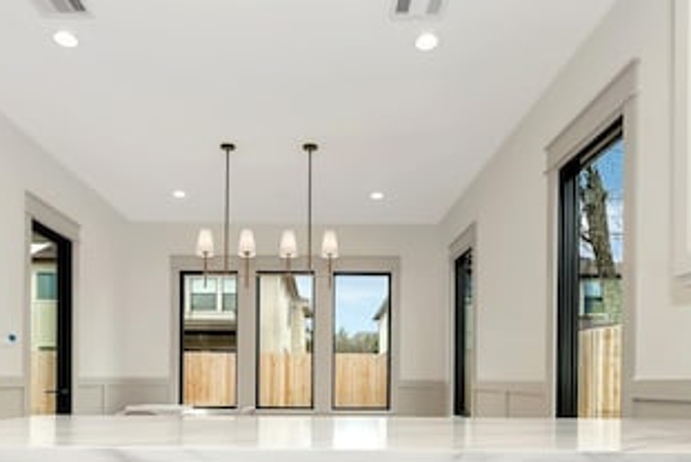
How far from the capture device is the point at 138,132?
4.98 metres

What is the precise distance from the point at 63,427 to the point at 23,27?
7.93ft

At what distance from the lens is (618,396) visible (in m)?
3.07

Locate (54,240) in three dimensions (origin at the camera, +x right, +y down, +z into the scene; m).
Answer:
(-2.42, 0.10, 5.98)

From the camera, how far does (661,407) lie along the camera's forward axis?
102 inches

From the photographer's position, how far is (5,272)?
465 cm

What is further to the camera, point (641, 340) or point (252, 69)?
point (252, 69)

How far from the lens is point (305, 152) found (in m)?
5.47

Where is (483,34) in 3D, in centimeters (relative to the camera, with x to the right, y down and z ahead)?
(64, -90, 355)

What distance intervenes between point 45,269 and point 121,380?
6.44ft

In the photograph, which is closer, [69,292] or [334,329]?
[69,292]

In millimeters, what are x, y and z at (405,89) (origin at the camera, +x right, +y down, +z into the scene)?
(334, -779, 4257)

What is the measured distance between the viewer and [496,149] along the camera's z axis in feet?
17.6

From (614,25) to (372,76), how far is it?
4.24 ft

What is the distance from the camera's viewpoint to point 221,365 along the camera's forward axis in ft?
26.3

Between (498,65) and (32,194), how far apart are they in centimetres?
333

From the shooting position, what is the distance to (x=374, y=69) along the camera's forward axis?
156 inches

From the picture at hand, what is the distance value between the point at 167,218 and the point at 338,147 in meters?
3.12

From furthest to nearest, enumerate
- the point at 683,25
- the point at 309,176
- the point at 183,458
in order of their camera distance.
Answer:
1. the point at 309,176
2. the point at 683,25
3. the point at 183,458

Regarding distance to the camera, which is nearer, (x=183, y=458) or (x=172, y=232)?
(x=183, y=458)

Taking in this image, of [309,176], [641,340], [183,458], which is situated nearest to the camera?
[183,458]

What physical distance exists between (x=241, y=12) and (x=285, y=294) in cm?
524

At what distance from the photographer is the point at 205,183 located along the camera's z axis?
20.8 feet
